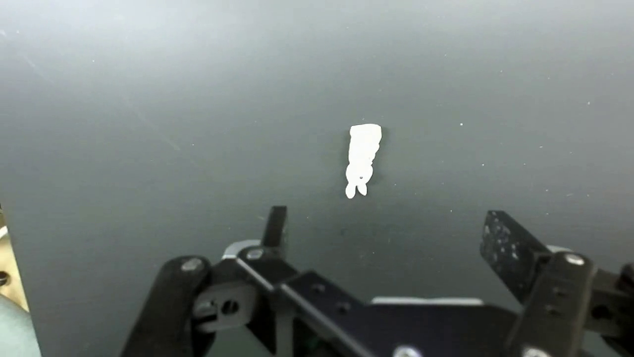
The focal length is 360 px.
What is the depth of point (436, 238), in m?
0.502
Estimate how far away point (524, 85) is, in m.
0.439
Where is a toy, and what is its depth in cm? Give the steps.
Location: (364, 146)
Endpoints: (360, 193), (366, 124)
Size in the image = sqrt((366 - 360)^2 + (193 - 124)^2) = 69 px
Real size: about 9.4 cm
Depth = focal length * real size / size in the image = 360 * 9.4 / 69 = 49.0 cm
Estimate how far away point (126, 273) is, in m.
0.584
